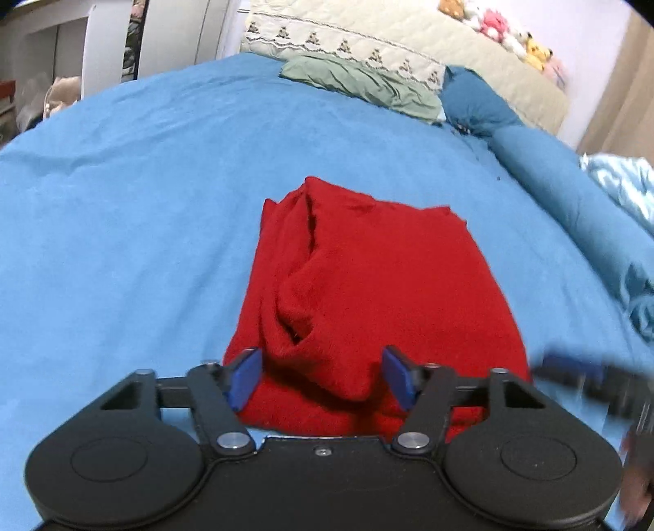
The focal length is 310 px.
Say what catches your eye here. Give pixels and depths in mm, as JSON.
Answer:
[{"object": "red garment", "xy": [368, 285], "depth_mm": 192}, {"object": "blue bed sheet", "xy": [144, 204], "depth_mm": 247}, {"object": "folded green cloth", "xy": [360, 84], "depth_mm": 979}, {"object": "cream quilt", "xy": [408, 36], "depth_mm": 1115}]

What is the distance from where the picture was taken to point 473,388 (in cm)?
8.8

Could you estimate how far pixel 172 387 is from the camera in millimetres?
87

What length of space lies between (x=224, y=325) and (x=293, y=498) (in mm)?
159

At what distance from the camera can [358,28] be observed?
1.11 metres

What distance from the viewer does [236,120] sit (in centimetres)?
46.3

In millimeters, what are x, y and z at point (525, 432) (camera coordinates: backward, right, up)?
(-55, 49, -36)

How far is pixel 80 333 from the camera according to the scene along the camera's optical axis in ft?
0.48

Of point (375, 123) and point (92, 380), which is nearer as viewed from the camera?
point (92, 380)

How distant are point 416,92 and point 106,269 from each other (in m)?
1.24

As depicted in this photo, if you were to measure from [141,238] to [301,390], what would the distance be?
18.0cm

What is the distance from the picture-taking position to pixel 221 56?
1.35 meters

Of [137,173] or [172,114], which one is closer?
[137,173]

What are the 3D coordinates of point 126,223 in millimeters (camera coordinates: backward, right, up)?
(-223, -173, 53)

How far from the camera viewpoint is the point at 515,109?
49.44 inches

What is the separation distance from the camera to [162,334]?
0.17 meters

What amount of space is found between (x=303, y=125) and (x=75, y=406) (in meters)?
0.58

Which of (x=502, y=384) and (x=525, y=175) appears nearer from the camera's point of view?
(x=502, y=384)
